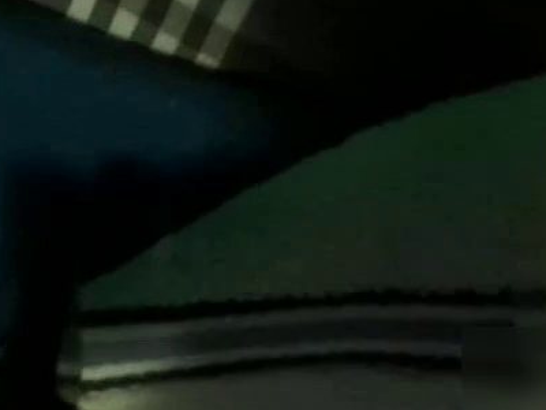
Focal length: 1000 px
camera depth of point <113, 78> ... 20.5 cm
point <90, 387> → point <42, 12> length ... 9.3 cm
more distant: point <78, 125> or point <90, 387> ... Point <78, 125>
